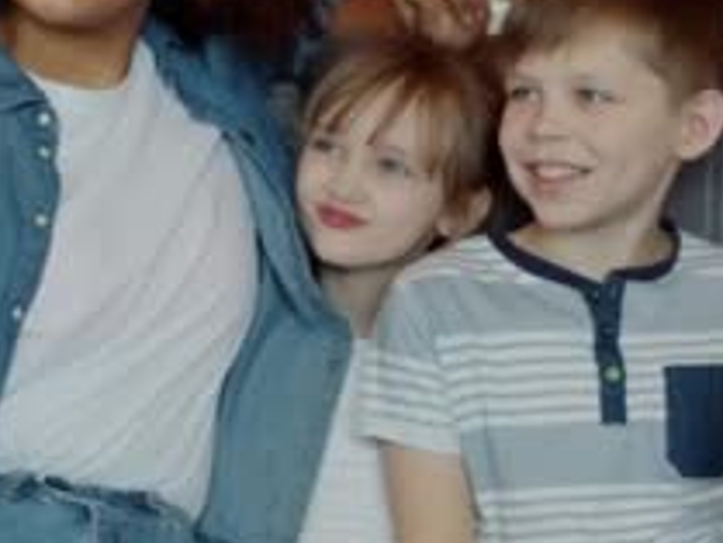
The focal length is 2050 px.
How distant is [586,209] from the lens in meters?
1.62

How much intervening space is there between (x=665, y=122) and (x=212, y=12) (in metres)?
0.39

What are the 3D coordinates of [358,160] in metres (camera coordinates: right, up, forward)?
(0.00, 0.09, 1.69)

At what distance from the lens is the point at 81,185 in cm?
159

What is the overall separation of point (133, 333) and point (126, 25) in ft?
0.91

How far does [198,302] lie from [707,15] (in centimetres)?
47

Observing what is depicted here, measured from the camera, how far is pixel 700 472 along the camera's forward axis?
1590 millimetres

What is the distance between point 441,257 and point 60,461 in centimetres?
36

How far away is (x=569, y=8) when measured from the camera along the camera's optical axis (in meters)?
1.64

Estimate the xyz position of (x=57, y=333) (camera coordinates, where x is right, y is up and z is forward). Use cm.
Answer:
(-23, -5, 153)

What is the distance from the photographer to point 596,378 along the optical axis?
5.21 feet

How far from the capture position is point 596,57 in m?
1.63

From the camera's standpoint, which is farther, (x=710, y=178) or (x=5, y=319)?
(x=710, y=178)

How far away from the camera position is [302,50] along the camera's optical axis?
1.85m

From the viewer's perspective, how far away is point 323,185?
1.69m

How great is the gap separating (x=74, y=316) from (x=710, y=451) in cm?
50

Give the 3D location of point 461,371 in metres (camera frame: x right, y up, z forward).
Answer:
(0.08, -0.08, 1.59)

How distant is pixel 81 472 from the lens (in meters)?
1.52

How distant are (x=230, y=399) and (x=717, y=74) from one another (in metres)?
0.48
